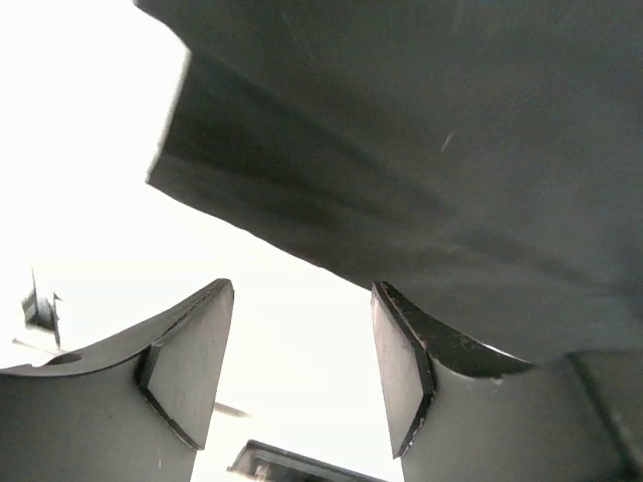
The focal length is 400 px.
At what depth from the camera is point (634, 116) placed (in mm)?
143

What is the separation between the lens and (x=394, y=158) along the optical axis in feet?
0.550

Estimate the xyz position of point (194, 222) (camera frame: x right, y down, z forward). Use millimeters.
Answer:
(-63, -12, 209)

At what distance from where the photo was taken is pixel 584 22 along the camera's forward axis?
0.417 feet

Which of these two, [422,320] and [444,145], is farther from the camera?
[444,145]

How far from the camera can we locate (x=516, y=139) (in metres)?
0.155

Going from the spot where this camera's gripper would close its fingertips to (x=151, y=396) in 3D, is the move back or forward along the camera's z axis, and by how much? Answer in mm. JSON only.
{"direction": "back", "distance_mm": 71}

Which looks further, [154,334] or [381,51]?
[381,51]

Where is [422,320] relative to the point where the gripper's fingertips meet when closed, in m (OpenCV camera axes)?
(0.033, 0.002, -0.050)

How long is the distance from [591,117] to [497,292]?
96 millimetres

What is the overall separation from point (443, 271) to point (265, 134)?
11.2 cm

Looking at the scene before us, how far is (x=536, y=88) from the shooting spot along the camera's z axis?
0.142 metres

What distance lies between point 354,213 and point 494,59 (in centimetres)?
8.4

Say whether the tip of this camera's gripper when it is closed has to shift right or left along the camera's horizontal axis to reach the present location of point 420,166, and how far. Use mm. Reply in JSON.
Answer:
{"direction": "right", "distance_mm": 51}

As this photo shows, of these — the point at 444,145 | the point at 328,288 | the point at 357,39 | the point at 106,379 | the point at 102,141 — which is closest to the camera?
the point at 106,379

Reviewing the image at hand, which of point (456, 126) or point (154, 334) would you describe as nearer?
point (154, 334)

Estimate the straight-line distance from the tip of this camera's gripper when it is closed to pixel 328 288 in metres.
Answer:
0.076

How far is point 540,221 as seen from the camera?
177 mm

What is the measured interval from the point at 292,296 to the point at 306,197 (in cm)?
7.0

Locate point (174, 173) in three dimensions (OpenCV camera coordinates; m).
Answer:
(-0.067, -0.035, 0.190)

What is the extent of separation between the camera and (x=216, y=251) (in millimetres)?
219

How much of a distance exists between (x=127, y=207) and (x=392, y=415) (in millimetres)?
171

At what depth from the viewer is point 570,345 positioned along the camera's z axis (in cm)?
22.5

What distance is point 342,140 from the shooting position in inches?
6.53

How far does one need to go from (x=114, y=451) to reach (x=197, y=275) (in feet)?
0.561

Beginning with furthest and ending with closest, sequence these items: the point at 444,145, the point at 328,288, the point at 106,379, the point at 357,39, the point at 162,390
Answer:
the point at 328,288, the point at 444,145, the point at 357,39, the point at 162,390, the point at 106,379

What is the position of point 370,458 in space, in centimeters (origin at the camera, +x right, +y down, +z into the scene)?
(5.1, 19.4, 35.6)
